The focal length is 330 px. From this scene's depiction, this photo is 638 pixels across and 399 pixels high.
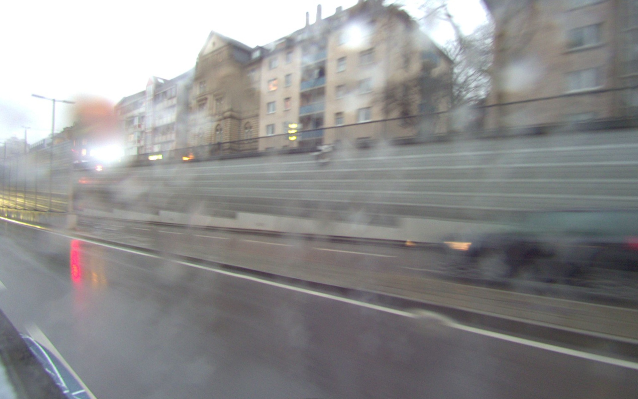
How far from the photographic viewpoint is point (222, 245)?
76.9 ft

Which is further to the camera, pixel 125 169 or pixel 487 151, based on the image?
pixel 125 169

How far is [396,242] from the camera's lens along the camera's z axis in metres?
14.6

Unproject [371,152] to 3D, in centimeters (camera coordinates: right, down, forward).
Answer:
(267, -207, 1553)

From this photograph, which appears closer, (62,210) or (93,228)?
(62,210)

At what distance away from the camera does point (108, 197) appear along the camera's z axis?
39.6 m

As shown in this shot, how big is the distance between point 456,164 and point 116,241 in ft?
43.9

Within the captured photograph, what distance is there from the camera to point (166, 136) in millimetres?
58684

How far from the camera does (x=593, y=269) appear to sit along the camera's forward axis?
513 centimetres

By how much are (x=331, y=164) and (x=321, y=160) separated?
2.54 feet

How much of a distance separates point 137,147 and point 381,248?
216 ft

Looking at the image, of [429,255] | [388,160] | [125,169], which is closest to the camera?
[429,255]

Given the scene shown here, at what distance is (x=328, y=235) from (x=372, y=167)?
4.15 metres

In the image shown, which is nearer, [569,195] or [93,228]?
[569,195]

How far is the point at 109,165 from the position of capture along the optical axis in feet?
250

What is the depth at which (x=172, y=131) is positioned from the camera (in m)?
57.6

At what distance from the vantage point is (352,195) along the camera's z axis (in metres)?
16.2

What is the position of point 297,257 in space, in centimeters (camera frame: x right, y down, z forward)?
(-91, 315, 1821)

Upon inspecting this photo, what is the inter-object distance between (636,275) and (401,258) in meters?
9.53

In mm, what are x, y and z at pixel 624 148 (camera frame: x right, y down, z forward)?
(9180, -1446, 9795)

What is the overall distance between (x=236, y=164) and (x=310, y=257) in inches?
353

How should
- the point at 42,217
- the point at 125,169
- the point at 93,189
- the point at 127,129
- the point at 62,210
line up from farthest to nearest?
the point at 127,129 > the point at 93,189 > the point at 125,169 > the point at 42,217 > the point at 62,210

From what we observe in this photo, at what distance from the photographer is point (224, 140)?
4707 centimetres
